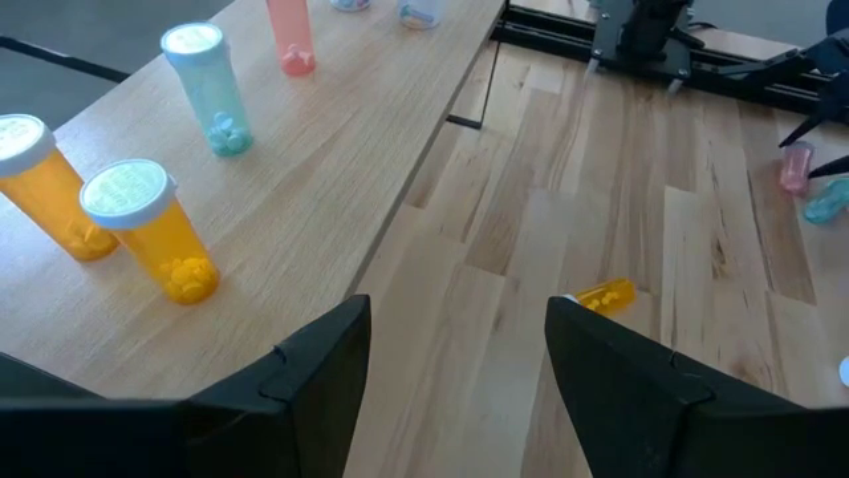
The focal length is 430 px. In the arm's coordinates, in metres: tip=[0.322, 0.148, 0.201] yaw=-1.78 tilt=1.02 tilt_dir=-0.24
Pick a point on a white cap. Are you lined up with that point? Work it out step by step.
White cap: at (128, 193)
Going straight down, the gripper lands: below the image
Error right in the image: about -0.108 m
Error up in the image: about 0.048 m
Image right, in the arm's axes = (cos(yaw), sin(yaw)) = (cos(-1.78), sin(-1.78)) = (-0.208, -0.978)
Image up, in the arm's axes = (-sin(yaw), cos(yaw)) = (0.978, -0.208)
Move = error right * image right + error up * image up = -0.108 * (-0.208, -0.978) + 0.048 * (0.978, -0.208) = (0.069, 0.096) m
New position = tip + move = (0.322, 0.148) + (0.069, 0.096) = (0.391, 0.244) m
Length of the move = sqrt(0.069^2 + 0.096^2) = 0.118 m
Lined up (within 0.02 m)? 0.118 >= 0.02, so no
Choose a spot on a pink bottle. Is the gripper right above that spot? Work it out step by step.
Pink bottle: at (296, 67)
Going straight down, the gripper lands: below the image
Error right in the image: about -0.095 m
Error up in the image: about 0.215 m
Image right, in the arm's axes = (cos(yaw), sin(yaw)) = (cos(-1.78), sin(-1.78)) = (-0.208, -0.978)
Image up, in the arm's axes = (-sin(yaw), cos(yaw)) = (0.978, -0.208)
Move = error right * image right + error up * image up = -0.095 * (-0.208, -0.978) + 0.215 * (0.978, -0.208) = (0.230, 0.048) m
New position = tip + move = (0.322, 0.148) + (0.230, 0.048) = (0.552, 0.196) m
Length of the move = sqrt(0.230^2 + 0.048^2) = 0.235 m
Lined up (within 0.02 m)? 0.235 >= 0.02, so no
